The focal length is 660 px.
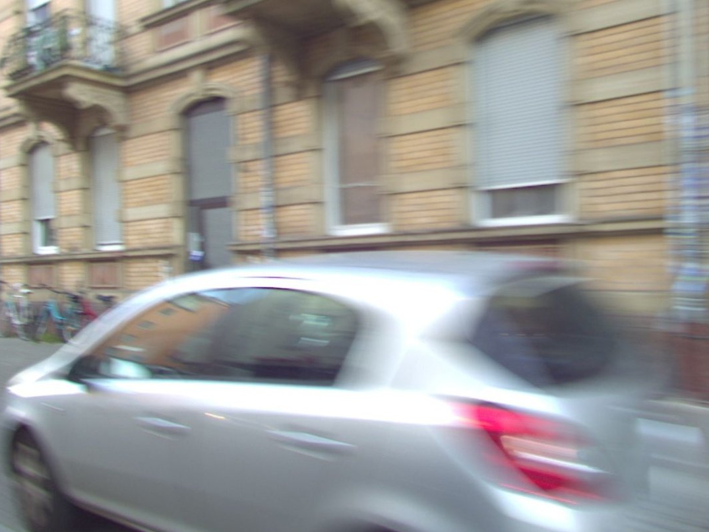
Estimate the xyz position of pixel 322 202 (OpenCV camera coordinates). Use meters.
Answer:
(-0.42, -0.81, 8.66)

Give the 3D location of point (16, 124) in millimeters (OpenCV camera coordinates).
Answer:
(-6836, -2784, 13395)

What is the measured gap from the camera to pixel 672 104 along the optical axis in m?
5.99

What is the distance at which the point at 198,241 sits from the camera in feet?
33.8

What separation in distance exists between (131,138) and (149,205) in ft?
3.92

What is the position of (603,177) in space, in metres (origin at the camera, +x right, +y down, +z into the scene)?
(2.40, -0.83, 6.34)

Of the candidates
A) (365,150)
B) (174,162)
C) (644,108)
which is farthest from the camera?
(174,162)

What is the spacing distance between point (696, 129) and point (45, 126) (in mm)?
11474

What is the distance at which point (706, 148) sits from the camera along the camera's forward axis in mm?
5743

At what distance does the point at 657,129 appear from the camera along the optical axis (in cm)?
605

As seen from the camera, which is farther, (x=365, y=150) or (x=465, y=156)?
(x=365, y=150)

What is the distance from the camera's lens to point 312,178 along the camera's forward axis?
867 cm

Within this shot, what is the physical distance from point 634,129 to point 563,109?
0.84 m

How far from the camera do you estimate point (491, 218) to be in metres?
7.34

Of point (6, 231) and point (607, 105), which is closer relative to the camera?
point (607, 105)

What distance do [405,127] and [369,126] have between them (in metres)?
0.86

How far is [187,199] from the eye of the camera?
10.5 m

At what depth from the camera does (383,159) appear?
8.31 metres

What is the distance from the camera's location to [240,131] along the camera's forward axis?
947cm

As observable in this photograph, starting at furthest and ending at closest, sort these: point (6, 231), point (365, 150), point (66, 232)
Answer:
point (6, 231)
point (66, 232)
point (365, 150)

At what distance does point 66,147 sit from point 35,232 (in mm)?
2210

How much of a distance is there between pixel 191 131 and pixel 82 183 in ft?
9.20

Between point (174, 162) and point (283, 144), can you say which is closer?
point (283, 144)
